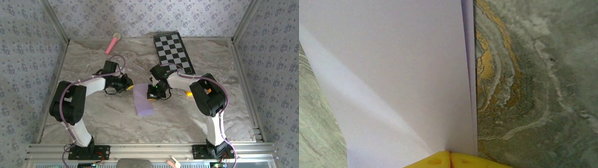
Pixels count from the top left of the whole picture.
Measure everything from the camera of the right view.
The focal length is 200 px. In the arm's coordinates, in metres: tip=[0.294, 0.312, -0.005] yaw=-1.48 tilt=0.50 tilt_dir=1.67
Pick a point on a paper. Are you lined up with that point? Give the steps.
Paper: pixel (392, 63)
Spot straight below the gripper: (456, 159)
Error right in the image ≈ -0.027 m
Error up in the image ≈ 0.045 m
Image right, in the arm's axes = (cos(yaw), sin(yaw)) = (cos(-1.48), sin(-1.48)) = (0.091, -0.996)
Image up, in the arm's axes = (-sin(yaw), cos(yaw)) = (0.996, 0.091)
Move = error right × image right + error up × image up = -0.027 × (0.091, -0.996) + 0.045 × (0.996, 0.091) = (0.042, 0.031) m
New position = tip + move = (0.294, 0.312) + (0.042, 0.031) = (0.336, 0.343) m
Length of the move = √(0.042² + 0.031²) = 0.052 m
Lined up (within 0.02 m)? 0.052 ≥ 0.02, so no
